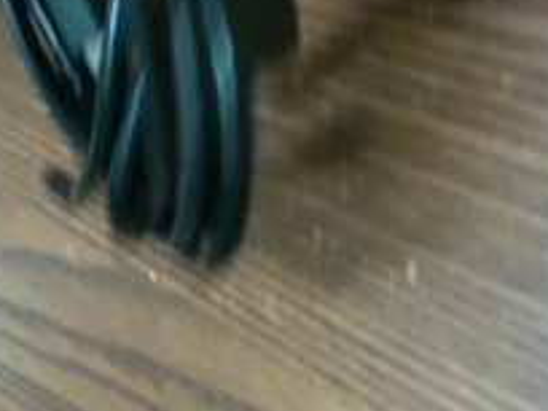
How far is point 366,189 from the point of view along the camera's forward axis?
0.184 m

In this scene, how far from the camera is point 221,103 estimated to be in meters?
0.152

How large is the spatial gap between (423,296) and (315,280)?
0.024 m

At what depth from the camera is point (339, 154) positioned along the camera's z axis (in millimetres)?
189

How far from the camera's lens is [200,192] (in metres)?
0.159

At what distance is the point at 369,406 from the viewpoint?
0.588 ft

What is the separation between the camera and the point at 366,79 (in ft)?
0.611

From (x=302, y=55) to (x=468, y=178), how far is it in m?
0.047

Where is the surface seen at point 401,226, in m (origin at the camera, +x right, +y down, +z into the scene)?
(0.023, 0.005, 0.179)

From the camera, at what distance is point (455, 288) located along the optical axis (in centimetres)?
17.1

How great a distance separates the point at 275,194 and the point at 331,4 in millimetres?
41

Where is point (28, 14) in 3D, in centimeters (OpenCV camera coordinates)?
(-4.5, -3.5, 15.8)

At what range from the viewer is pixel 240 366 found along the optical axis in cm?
19.9

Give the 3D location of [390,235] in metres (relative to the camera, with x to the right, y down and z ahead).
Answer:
(0.021, 0.006, 0.180)

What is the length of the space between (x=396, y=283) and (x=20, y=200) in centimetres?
12.4

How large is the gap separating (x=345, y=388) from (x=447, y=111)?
5.7 cm

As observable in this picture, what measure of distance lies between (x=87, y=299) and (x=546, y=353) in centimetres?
11.9

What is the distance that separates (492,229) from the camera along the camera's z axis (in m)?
0.168
